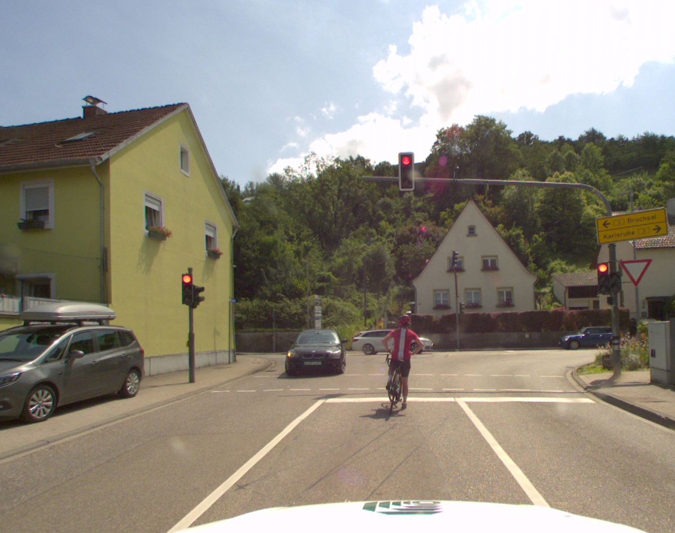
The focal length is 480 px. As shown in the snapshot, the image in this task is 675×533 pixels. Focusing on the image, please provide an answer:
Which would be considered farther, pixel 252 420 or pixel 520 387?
pixel 520 387

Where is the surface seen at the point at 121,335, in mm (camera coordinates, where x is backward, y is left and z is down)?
(-11195, 4747, 1566)

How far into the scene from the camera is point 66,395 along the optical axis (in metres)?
9.27

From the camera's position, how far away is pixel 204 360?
19101 mm

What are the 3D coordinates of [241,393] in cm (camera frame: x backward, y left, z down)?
(-1156, 225, 304)

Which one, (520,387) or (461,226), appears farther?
(461,226)

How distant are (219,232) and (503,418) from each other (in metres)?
16.5

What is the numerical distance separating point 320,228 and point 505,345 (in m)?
43.7

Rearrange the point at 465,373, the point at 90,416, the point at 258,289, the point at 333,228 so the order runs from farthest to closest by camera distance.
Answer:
the point at 333,228 → the point at 258,289 → the point at 465,373 → the point at 90,416

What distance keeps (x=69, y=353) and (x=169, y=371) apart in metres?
7.76

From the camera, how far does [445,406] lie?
822 cm

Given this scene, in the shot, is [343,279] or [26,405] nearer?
[26,405]

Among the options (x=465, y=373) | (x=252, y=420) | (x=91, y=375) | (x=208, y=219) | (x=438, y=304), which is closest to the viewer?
(x=252, y=420)

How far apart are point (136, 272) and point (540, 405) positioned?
12370 mm

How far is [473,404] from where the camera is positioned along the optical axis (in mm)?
8457

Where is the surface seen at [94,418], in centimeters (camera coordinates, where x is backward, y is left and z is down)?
(-885, 427, 270)

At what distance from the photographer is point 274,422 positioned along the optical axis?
7464mm

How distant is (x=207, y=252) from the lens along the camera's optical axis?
65.8 ft

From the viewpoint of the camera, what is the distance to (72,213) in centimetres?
1494

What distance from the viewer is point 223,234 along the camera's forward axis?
21630 mm

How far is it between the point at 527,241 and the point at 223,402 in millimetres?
70544

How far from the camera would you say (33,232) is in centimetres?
1523

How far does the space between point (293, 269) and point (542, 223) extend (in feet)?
147
